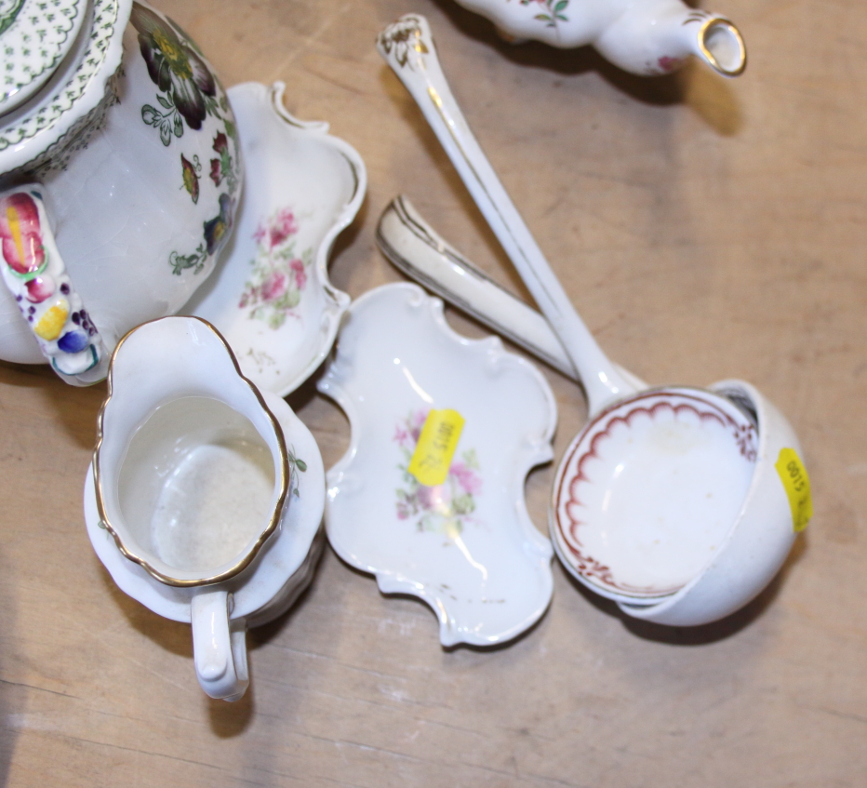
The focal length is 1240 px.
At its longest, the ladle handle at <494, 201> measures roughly 0.123 metres.
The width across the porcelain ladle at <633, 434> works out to 0.062 metres.
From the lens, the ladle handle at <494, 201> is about 0.352 metres away.
